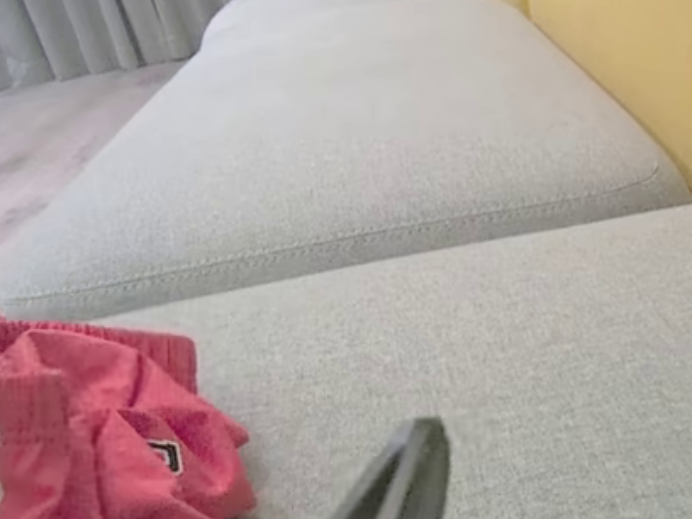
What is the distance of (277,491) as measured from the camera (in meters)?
0.292

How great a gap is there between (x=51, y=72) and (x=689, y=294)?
3.747 meters

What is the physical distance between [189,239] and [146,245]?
3.0cm

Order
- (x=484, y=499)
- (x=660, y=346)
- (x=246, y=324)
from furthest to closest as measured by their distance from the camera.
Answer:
(x=246, y=324) → (x=660, y=346) → (x=484, y=499)

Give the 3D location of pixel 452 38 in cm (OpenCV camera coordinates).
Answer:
(13.5, -28.0, 111.4)

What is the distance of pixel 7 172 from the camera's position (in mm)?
2540

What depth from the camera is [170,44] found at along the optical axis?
3.765 metres

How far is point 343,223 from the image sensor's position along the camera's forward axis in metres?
0.661

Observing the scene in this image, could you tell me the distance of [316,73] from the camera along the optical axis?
1003 mm

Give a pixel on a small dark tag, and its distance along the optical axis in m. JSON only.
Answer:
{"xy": [168, 455], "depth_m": 0.260}

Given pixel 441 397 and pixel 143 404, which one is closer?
pixel 143 404

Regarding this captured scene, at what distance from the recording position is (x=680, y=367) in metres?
0.303

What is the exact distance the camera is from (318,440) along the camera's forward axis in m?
0.313

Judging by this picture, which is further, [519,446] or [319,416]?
[319,416]

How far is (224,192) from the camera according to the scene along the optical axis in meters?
0.724

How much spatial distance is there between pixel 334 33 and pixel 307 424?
1017mm

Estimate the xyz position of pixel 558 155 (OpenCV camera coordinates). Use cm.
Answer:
(16.9, -8.7, 67.9)

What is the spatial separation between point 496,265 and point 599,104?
427mm
